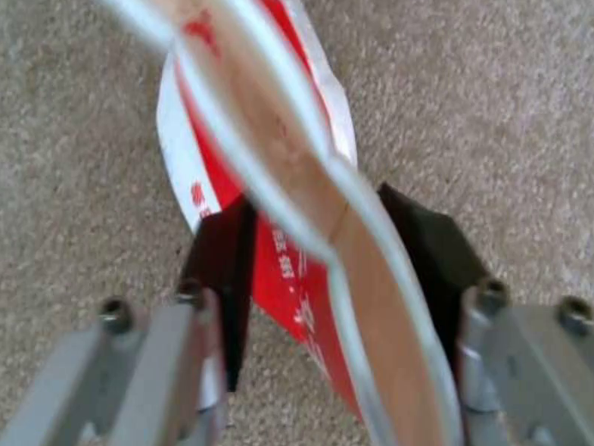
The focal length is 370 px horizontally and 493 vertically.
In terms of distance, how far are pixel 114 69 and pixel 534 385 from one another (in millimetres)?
172

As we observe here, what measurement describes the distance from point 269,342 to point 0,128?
134 mm

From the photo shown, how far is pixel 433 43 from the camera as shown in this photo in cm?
18.6

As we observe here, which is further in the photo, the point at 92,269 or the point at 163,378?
the point at 92,269

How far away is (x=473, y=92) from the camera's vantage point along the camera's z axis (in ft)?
0.62

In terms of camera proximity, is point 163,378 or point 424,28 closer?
point 163,378

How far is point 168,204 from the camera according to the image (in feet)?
0.53

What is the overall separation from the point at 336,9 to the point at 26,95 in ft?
0.47

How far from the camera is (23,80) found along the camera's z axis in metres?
0.15

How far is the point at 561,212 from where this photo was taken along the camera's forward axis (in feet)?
0.63

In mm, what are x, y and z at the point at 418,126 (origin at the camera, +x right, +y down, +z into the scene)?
(60, -36, 182)

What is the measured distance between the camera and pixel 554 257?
19.1 cm

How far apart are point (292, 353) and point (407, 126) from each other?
9.9cm

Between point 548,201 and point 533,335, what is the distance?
0.484 feet

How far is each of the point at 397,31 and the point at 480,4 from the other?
0.158 feet

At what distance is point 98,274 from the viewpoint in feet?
0.51

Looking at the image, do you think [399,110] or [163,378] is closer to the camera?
[163,378]

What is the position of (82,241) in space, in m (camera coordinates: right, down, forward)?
(-0.092, 0.006, 0.155)

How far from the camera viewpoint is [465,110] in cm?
18.7

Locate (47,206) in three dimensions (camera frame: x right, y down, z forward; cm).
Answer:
(-10.7, -0.5, 15.4)

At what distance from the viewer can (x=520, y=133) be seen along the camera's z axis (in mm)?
191
